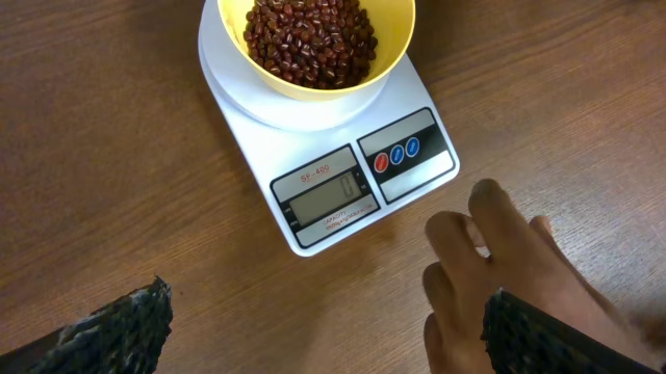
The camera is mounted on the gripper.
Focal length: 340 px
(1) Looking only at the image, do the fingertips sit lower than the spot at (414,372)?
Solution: No.
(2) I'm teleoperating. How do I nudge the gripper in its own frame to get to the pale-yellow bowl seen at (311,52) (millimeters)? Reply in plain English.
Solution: Move 14 mm to the left, 54 mm up and 174 mm forward.
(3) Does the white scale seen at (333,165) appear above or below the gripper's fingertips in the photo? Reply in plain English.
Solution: In the photo, the white scale seen at (333,165) is above the gripper's fingertips.
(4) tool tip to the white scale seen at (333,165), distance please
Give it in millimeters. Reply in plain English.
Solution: I estimate 166 mm.
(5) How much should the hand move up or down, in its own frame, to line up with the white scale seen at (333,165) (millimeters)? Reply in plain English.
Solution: For the arm to point straight at the white scale seen at (333,165), its up/down shift in the gripper's own frame is 25 mm down.
